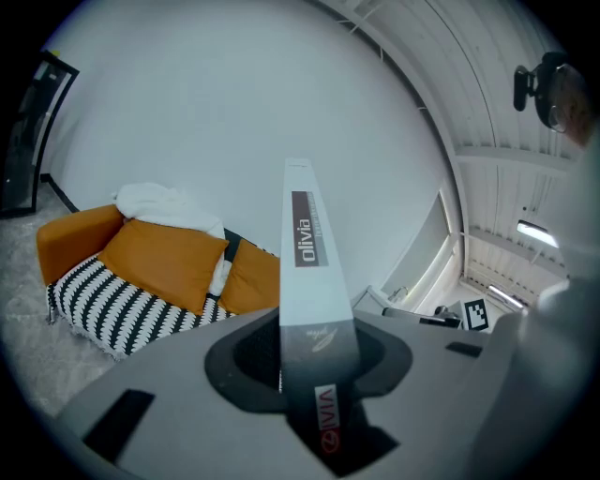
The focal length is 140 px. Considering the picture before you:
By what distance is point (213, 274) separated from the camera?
0.614 m

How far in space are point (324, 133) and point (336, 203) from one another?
0.480 metres

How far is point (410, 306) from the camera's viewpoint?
2311 mm

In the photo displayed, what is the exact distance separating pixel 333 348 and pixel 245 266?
70.7 cm

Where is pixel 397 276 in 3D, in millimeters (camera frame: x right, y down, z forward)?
(1320, 516, 1698)

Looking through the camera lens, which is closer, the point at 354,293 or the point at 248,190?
the point at 248,190

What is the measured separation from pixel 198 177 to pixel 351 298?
1.616 meters

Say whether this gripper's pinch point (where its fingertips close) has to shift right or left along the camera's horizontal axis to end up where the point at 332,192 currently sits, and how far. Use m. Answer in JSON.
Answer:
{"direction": "right", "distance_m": 0.207}

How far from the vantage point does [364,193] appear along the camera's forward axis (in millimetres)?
1010

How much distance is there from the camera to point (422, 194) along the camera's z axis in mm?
1229

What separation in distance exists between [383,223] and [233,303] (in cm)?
128.9

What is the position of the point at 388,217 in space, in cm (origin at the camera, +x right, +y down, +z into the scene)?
(79.7, -19.8, 116.3)

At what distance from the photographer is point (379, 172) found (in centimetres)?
98.6

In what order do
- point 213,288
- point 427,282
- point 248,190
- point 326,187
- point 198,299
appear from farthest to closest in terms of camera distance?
point 427,282
point 326,187
point 248,190
point 213,288
point 198,299

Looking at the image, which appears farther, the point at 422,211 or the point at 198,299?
the point at 422,211

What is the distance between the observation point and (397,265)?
1438 mm

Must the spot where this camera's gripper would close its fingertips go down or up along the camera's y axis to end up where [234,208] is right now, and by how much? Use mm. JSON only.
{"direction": "up", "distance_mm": 230}

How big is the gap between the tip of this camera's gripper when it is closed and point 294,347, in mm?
40

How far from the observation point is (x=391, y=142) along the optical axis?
3.063 feet

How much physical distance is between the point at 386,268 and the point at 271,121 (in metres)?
1.660

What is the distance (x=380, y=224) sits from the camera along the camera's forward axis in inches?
45.50

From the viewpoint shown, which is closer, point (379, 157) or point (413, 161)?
point (379, 157)

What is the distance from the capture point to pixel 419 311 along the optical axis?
2.549m

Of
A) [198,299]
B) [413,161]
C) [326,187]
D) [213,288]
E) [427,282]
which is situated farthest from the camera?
[427,282]

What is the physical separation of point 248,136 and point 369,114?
0.909m

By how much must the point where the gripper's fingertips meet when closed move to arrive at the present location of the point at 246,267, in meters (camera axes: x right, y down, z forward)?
(-0.295, 0.098, 0.594)

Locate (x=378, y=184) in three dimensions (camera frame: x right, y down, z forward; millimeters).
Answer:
(623, -441, 1020)
